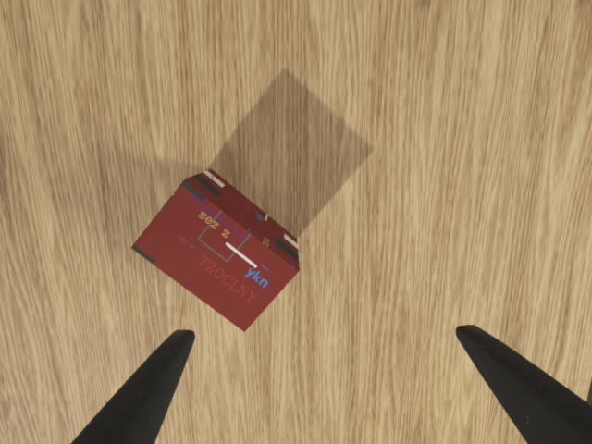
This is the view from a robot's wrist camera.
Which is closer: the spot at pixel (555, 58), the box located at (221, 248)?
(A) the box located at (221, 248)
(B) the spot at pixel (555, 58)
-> A
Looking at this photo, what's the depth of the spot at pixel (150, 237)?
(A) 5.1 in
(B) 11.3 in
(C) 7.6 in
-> C
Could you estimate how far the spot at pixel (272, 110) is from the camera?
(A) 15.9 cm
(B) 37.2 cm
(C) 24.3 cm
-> C
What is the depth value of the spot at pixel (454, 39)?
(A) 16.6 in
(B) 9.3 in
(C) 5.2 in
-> B
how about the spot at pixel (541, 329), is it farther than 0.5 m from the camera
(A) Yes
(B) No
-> B
